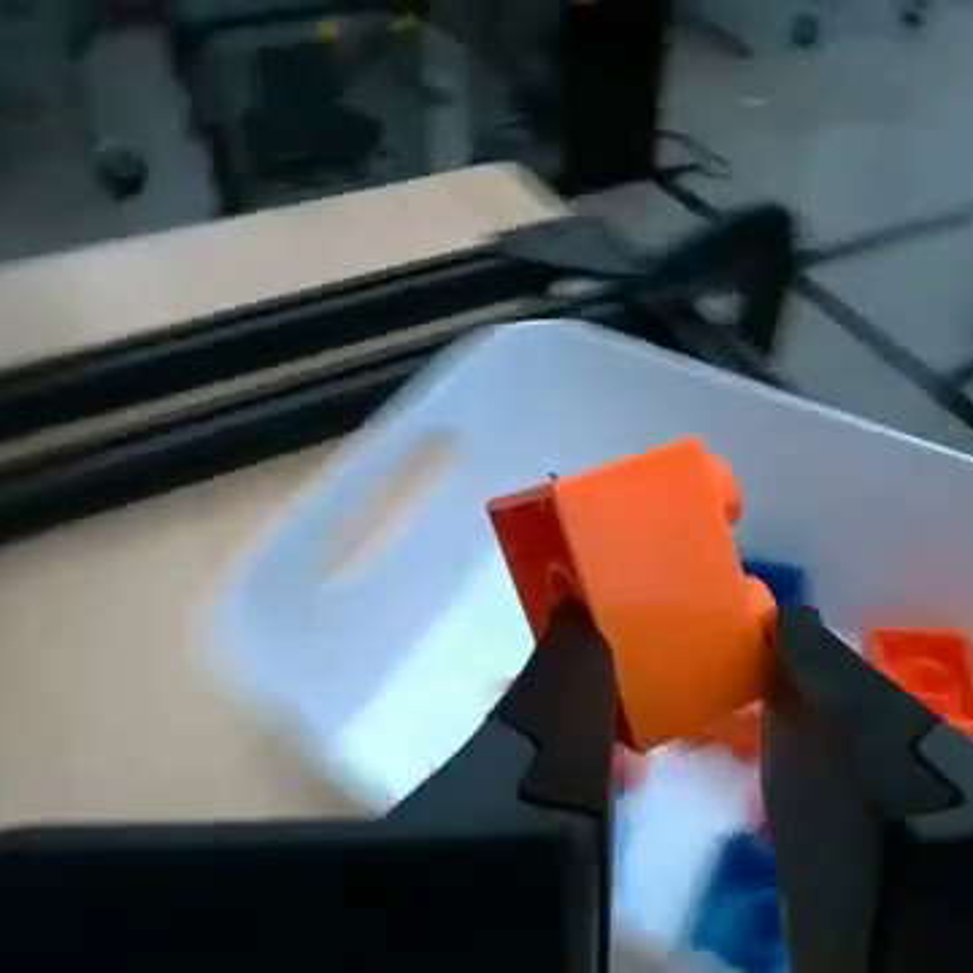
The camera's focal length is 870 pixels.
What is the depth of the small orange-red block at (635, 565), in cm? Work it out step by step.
True size ≈ 3.0 cm
Edge pixels: (601, 468), (693, 731)
Size in the image = √((693 − 601)² + (731 − 468)²) = 279 px
Depth = focal length × true size ÷ size in the image = 870 × 3.0 ÷ 279 = 9.4 cm
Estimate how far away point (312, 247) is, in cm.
43.4
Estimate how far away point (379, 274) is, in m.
0.381
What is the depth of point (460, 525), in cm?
27.2
